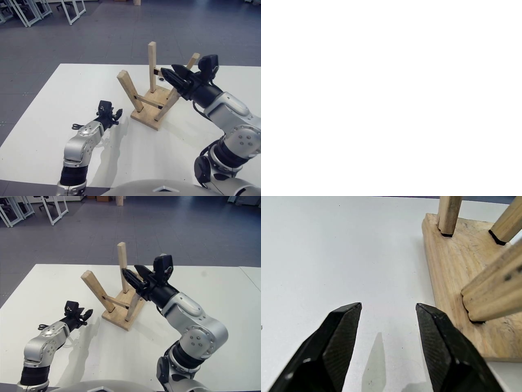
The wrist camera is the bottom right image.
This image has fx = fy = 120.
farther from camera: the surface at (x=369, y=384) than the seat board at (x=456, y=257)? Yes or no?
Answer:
No.
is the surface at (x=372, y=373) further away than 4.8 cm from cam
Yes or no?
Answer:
Yes.
